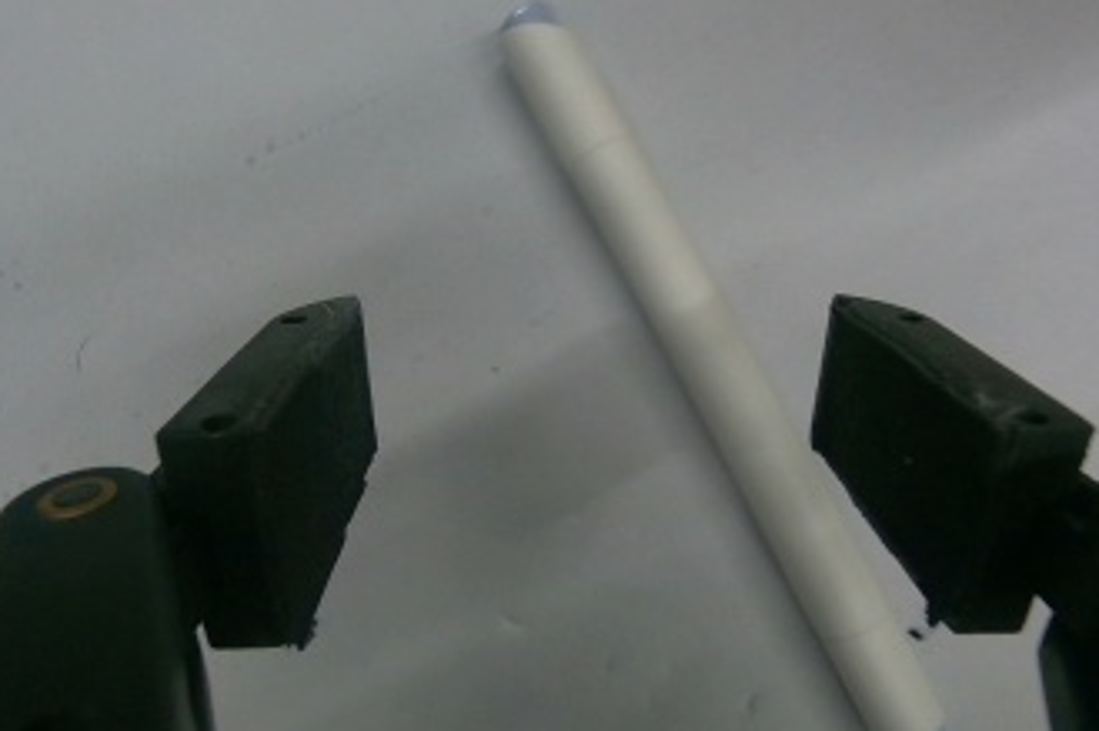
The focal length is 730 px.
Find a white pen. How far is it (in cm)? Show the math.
Location: (719, 385)
Opposite edges: (696, 410), (764, 373)
Size in pixels = √((764 − 696)² + (410 − 373)²) = 77 px
True size ≈ 1.3 cm
Depth = focal length × true size / size in pixels = 730 × 1.3 / 77 = 12.3 cm
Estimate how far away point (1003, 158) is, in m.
0.133
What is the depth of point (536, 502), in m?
0.129
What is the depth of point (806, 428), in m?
0.130
